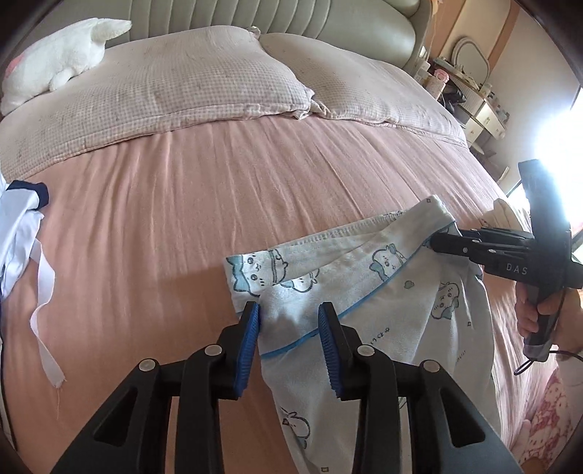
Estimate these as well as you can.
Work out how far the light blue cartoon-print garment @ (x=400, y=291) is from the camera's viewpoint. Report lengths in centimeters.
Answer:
Estimated at 15.8cm.
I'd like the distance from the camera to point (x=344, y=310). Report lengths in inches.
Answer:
5.6in from the camera.
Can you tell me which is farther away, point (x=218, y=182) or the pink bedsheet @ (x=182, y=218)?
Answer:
I'd go with point (x=218, y=182).
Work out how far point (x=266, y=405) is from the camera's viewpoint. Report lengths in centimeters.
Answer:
It's 11.0cm away.
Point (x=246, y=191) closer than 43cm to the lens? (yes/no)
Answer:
Yes.
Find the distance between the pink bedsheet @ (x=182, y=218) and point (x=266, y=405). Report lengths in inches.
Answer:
About 5.8in apart.
